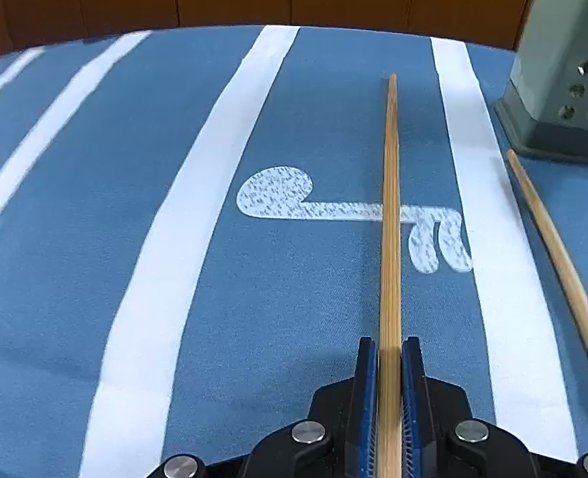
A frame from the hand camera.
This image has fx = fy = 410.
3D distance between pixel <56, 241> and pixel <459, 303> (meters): 0.172
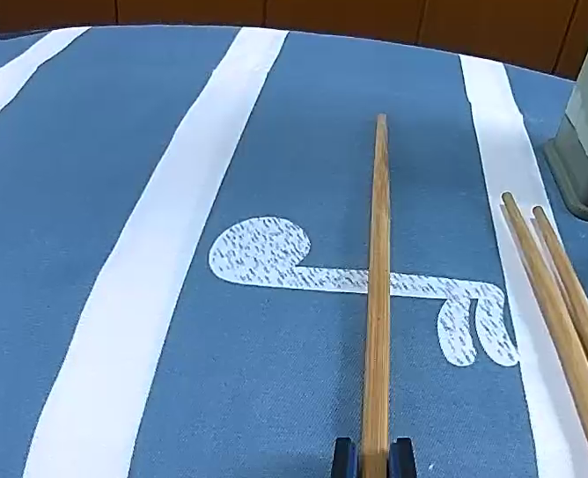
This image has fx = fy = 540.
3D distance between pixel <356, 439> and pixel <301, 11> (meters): 1.275
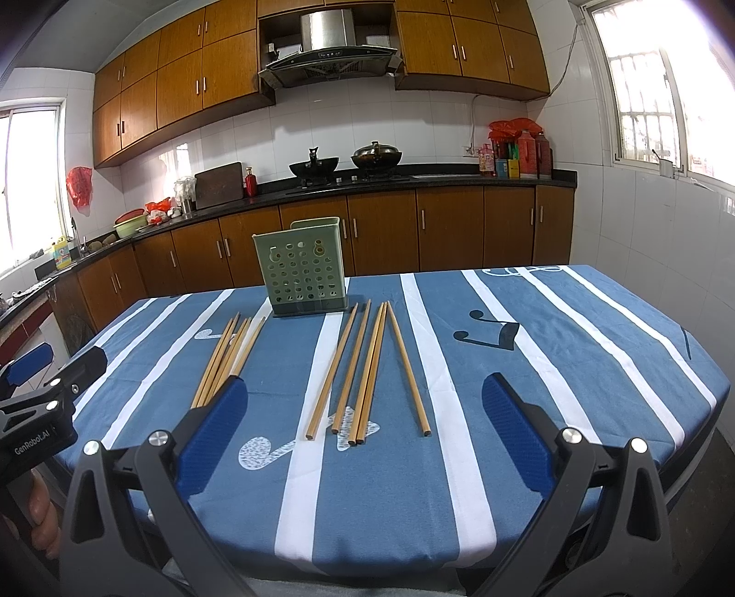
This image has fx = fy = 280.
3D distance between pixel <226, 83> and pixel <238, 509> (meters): 2.031
